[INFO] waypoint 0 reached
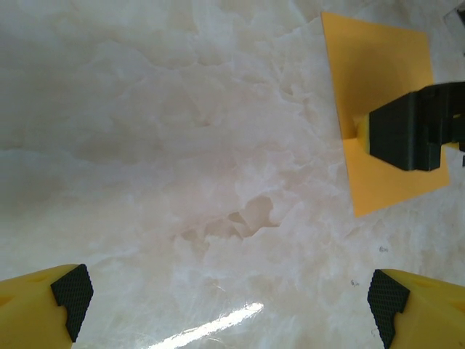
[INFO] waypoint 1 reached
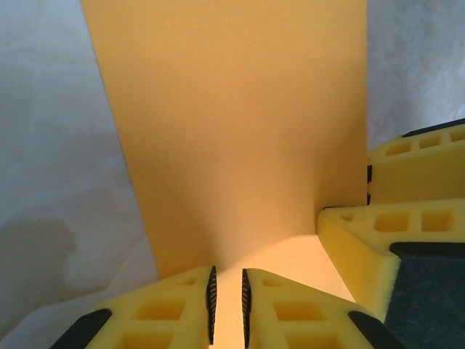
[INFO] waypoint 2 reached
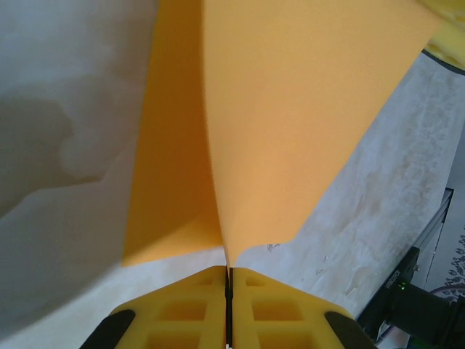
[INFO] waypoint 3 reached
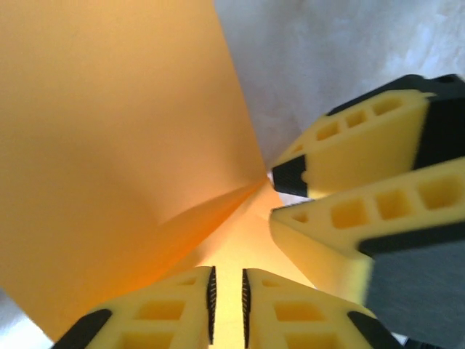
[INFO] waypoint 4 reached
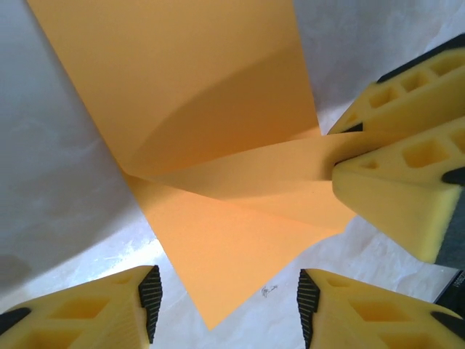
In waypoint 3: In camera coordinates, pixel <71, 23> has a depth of 0.080 m.
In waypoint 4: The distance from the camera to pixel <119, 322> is 0.062 m.
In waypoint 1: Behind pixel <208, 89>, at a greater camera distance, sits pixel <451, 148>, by 0.020 m.
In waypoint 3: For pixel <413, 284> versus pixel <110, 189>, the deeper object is pixel <110, 189>.
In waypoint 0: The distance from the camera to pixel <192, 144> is 0.194 m.
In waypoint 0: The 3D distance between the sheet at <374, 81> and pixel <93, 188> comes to 0.293 m.
